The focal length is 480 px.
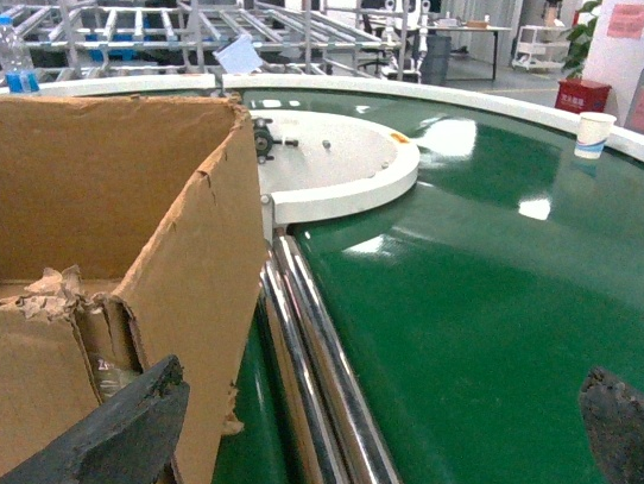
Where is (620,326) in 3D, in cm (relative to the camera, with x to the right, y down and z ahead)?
(32.8, 9.3, 50.3)

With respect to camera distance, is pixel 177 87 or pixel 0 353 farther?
pixel 177 87

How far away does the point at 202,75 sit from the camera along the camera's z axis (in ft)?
5.321

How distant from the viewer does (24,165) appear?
466mm

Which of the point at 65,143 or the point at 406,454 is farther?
the point at 65,143

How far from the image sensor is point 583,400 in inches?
3.77

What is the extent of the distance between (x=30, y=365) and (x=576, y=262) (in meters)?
0.644

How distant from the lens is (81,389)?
16.4 cm

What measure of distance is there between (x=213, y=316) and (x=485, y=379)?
263mm

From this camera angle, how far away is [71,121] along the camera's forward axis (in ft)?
1.470

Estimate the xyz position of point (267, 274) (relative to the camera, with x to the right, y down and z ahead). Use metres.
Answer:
(-0.066, 0.040, 0.585)

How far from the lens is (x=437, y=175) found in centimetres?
90.4

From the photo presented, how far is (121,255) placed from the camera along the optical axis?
50.7 centimetres

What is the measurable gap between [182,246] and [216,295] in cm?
7.9

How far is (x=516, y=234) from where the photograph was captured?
2.273 feet

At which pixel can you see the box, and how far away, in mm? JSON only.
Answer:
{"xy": [107, 268], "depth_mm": 515}

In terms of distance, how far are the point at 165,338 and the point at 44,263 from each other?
1.267 feet

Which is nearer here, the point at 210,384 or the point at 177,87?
the point at 210,384
